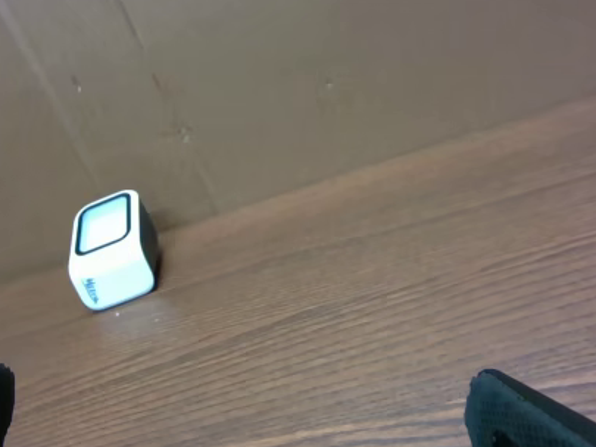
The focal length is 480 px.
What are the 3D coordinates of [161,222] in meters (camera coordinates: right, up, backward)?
(-0.195, 0.001, -0.661)

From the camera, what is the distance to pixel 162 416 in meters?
0.35

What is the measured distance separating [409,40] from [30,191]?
1.769 feet

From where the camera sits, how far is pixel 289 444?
0.30 m

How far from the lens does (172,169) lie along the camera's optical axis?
622 millimetres

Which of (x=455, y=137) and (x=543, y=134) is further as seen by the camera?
(x=455, y=137)

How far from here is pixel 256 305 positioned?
0.44m

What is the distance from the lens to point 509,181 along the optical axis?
483 mm

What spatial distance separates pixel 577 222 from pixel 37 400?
0.49 m

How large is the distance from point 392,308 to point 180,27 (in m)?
0.39

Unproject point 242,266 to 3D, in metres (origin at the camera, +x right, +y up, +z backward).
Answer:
(-0.061, -0.046, -0.510)

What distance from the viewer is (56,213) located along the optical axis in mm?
658

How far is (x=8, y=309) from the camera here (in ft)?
2.02

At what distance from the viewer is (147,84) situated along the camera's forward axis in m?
0.57

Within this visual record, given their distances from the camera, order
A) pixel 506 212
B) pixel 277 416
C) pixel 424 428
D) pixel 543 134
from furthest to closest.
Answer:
1. pixel 543 134
2. pixel 506 212
3. pixel 277 416
4. pixel 424 428

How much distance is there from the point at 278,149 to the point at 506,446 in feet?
1.77

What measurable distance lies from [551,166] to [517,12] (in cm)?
17.8

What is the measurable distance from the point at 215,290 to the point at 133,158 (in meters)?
0.24

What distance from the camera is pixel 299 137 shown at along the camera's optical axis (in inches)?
23.59

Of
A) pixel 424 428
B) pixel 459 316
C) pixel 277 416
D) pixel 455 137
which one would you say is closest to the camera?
pixel 424 428

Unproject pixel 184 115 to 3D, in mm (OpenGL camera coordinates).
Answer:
(-143, 136, -586)

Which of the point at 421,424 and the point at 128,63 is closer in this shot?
the point at 421,424

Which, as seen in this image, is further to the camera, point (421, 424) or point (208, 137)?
point (208, 137)
